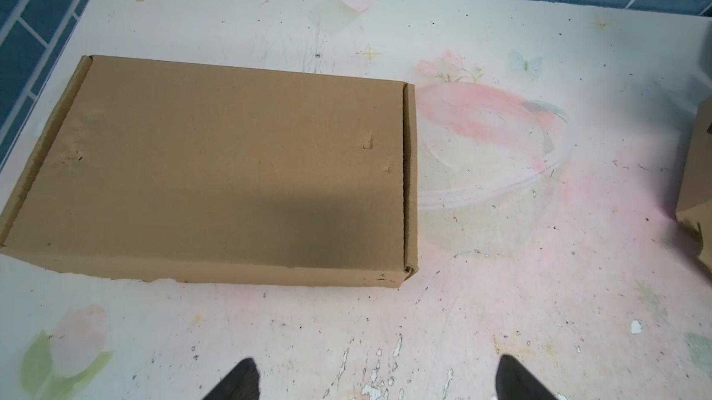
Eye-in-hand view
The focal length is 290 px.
shift to point the fingers at the cardboard box located at 199,173 = 13 cm left, then 1 cm up
forward gap from the gripper tips along the approach axis to the cardboard box located at 199,173 = 15 cm
